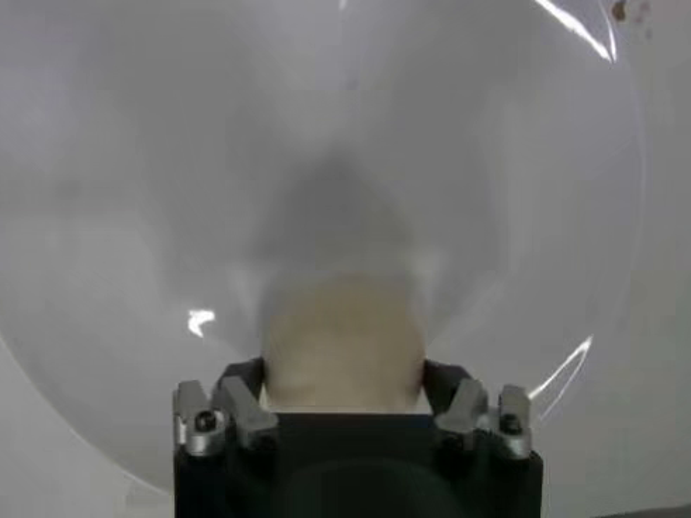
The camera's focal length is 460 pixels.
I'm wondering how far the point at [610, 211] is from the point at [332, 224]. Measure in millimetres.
148 mm
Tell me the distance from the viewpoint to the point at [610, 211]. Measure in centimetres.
25.2 cm
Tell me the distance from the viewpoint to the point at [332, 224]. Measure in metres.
0.239 m
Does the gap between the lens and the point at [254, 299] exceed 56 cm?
nope
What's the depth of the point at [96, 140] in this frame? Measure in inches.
8.3 in
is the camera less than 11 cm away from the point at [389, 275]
nope
